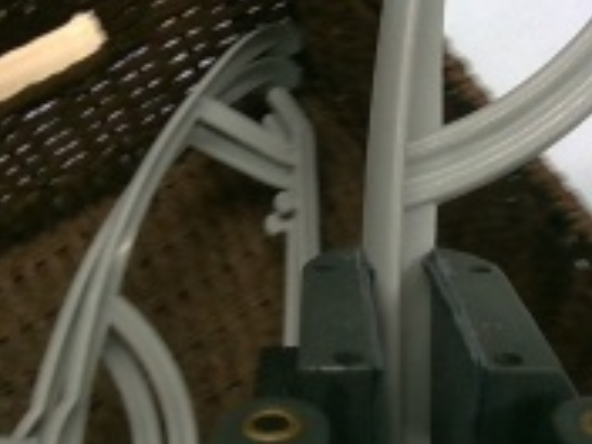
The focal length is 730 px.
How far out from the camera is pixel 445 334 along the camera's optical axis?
8.1 centimetres

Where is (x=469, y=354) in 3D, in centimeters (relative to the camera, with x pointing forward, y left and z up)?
(7.3, -1.8, -1.4)

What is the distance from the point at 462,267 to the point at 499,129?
0.017 metres

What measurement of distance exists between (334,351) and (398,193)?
0.023 m

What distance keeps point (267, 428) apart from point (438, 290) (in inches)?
1.04

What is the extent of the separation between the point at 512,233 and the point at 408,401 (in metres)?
0.172

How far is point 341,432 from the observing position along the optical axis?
74mm

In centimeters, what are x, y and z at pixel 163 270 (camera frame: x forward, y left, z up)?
(34.4, 6.1, -2.3)

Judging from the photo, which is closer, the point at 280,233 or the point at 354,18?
the point at 354,18

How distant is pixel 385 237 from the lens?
87mm

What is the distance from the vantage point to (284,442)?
0.066m

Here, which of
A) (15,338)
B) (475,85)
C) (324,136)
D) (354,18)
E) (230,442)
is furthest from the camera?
(324,136)

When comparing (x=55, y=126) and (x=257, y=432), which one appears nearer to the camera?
(x=257, y=432)

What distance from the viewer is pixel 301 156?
0.337 metres

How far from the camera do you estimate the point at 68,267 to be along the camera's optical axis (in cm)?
34.9

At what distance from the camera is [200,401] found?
312mm

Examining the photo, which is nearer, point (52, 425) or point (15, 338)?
point (52, 425)

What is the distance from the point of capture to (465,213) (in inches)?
10.94

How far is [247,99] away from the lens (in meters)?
0.374

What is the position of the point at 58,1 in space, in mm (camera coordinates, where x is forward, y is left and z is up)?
(292, 91, 85)

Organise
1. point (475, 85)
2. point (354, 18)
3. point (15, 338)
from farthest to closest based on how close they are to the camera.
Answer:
point (15, 338), point (354, 18), point (475, 85)

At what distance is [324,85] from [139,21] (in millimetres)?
94

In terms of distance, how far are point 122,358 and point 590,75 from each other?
21.6cm
